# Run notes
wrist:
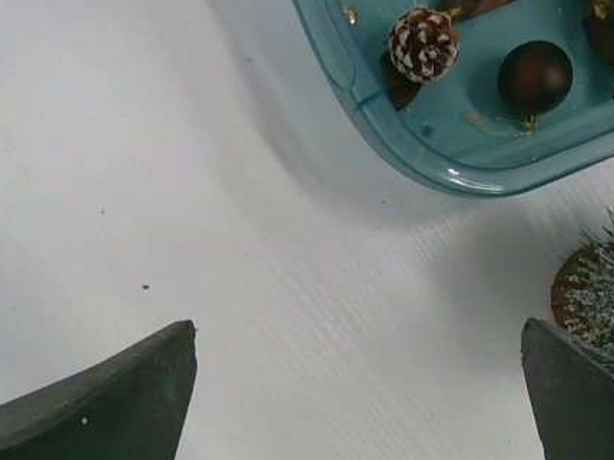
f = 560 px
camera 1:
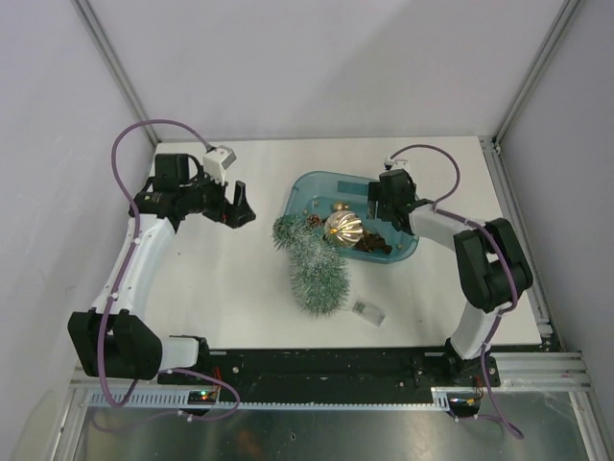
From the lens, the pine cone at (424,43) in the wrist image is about 343 mm away.
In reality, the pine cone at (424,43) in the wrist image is 44 mm wide.
